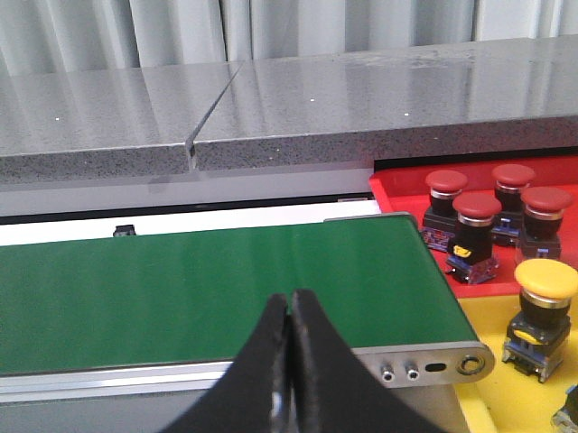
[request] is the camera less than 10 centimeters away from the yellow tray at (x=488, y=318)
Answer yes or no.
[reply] no
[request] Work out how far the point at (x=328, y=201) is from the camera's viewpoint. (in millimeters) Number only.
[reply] 577
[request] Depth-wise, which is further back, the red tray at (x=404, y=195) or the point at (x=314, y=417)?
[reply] red tray at (x=404, y=195)
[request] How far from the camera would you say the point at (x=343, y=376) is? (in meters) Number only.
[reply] 0.075
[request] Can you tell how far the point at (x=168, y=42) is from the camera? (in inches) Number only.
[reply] 43.4
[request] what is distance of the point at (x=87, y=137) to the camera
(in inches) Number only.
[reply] 22.6
